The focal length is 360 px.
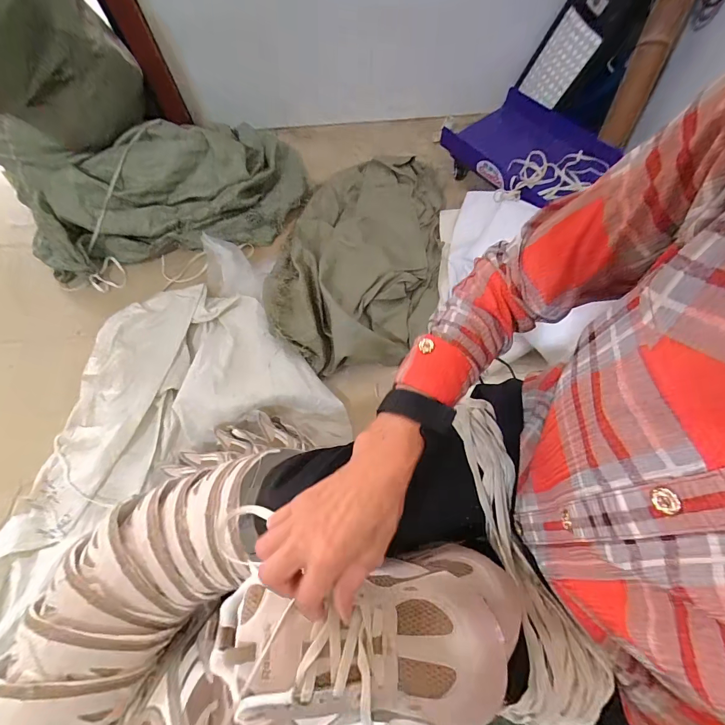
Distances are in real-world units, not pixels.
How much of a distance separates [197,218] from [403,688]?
101.7 centimetres

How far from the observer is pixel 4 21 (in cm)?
70.6

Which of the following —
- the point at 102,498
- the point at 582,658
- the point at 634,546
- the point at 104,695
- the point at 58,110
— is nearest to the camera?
the point at 634,546

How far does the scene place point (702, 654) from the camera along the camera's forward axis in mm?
160

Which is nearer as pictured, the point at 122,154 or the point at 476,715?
the point at 476,715

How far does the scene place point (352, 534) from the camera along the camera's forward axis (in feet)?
0.830

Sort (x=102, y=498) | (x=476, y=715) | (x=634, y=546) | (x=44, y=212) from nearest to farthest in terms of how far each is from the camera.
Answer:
(x=634, y=546) → (x=476, y=715) → (x=102, y=498) → (x=44, y=212)

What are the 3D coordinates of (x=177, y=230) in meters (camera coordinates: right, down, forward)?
(-0.479, -0.343, 0.944)

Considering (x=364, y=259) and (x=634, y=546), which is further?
(x=364, y=259)

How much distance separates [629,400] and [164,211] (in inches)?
44.02

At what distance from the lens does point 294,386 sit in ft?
2.603

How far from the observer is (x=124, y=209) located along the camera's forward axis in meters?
0.944

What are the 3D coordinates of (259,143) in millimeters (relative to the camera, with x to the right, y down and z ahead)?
(-311, -664, 1106)

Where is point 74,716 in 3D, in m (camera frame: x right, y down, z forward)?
(-0.273, 0.335, 0.345)

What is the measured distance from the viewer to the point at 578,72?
41.70 inches

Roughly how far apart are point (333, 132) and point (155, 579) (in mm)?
1210

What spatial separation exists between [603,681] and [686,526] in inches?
9.36

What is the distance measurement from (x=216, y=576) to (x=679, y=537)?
0.432 meters

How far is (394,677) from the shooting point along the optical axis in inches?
10.70

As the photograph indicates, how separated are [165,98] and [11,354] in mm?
854

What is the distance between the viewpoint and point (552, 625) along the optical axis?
1.061 feet

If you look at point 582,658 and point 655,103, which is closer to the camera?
point 582,658

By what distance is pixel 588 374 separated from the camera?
0.734ft
